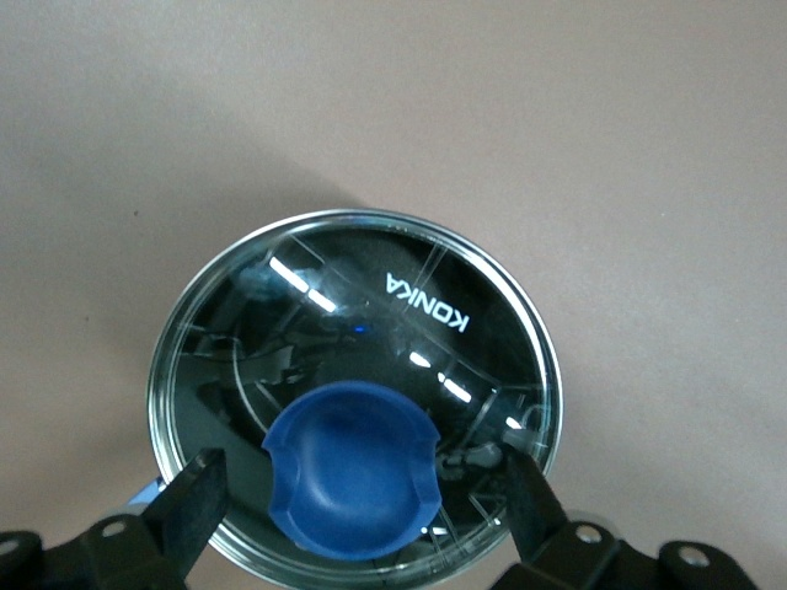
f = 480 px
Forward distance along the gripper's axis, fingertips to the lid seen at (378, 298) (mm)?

~33mm.

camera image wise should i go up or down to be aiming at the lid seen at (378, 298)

Up.

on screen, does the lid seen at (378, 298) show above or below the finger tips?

Above.

